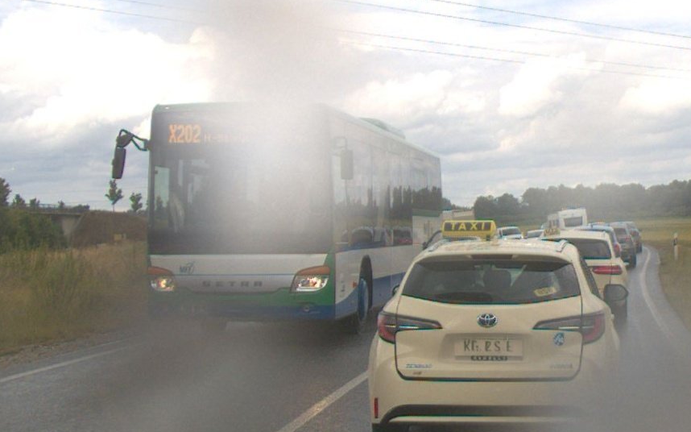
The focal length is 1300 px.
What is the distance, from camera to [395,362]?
27.4 feet

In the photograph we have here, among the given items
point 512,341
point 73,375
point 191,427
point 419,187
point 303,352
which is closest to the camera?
point 512,341

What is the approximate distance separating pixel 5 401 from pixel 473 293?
5.69 metres

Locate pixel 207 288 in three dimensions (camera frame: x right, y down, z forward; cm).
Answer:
(-185, 94, 1807)

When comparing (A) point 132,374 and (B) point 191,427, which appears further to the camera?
(A) point 132,374

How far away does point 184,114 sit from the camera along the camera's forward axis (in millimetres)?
18366

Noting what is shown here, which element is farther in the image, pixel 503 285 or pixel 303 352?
pixel 303 352

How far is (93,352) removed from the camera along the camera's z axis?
56.3ft

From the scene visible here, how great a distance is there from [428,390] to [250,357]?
26.3ft

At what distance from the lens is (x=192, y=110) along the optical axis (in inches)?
725

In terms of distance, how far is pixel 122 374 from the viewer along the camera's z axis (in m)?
14.3

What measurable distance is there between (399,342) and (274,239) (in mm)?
9721

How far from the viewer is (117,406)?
11756 millimetres

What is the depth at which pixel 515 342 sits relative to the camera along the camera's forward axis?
8237 mm

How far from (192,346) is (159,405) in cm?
617

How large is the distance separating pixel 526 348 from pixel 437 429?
0.74 metres

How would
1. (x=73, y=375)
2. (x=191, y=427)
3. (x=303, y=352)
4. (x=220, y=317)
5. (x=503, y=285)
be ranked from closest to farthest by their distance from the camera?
(x=503, y=285)
(x=191, y=427)
(x=73, y=375)
(x=303, y=352)
(x=220, y=317)

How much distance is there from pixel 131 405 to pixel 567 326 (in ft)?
16.6

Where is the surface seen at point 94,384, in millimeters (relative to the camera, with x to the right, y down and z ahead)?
(-2468, 1589, 13386)

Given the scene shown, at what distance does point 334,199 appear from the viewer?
1903cm

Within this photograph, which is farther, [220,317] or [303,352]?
[220,317]

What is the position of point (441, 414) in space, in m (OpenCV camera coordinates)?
(0.62, 1.24, 8.48)

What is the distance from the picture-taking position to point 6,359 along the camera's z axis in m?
16.9
